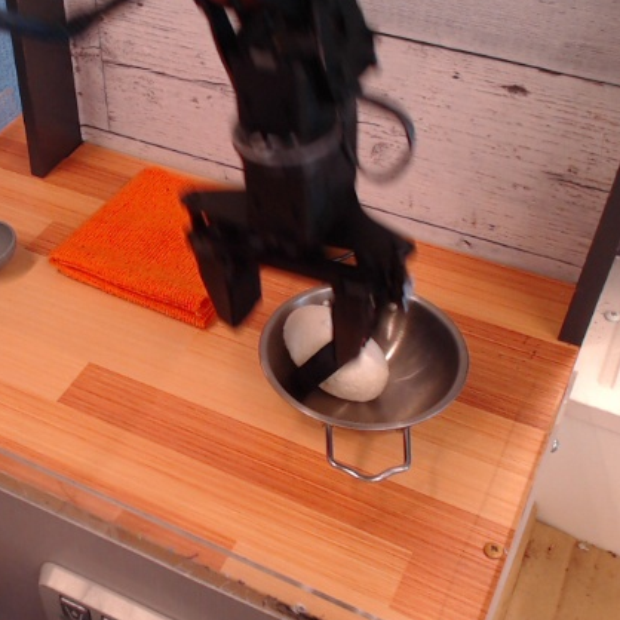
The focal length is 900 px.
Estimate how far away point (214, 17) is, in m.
0.306
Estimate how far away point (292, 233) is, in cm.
35.4
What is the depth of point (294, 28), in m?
0.311
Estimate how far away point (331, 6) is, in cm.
28.6
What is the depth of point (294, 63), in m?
0.298
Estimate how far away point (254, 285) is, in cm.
42.1
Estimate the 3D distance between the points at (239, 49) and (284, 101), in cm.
2.3
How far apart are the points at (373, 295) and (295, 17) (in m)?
0.110
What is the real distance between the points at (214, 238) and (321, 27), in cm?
11.9
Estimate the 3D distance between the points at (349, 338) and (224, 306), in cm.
6.1
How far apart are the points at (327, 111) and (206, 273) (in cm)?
9.6
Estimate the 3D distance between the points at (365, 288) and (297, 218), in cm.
3.9
